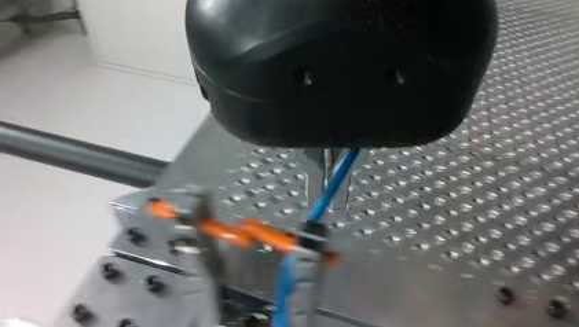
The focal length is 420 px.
Prompt: distance from camera to the spot at (134, 47)? No need to be exact. Reply in plain English.
Response: In this image, the depth of the spot at (134, 47) is roughly 1656 millimeters.

Prompt: Depth check: is the table located at (444, 226) in front of the spot at (462, 139) from the camera's point of view?
Response: yes

Prompt: what depth is the spot at (21, 59) at
No need to be exact. Reply in plain English.
Response: In this image, the depth of the spot at (21, 59) is roughly 1779 millimeters.

Prompt: nearer the camera? the spot at (543, 228) or the spot at (21, 291)
Reply in plain English.
Response: Of the spot at (543, 228) and the spot at (21, 291), the shallower in depth is the spot at (543, 228).

Prompt: Find the distance between the spot at (77, 117) and the camera. No need to be exact. Reply in plain English.
Response: The spot at (77, 117) sits 1513 millimeters from the camera.

Prompt: Distance of the spot at (72, 249) from the lens? No need to be exact. Reply in plain English.
Response: The distance from the camera to the spot at (72, 249) is 1121 millimeters.

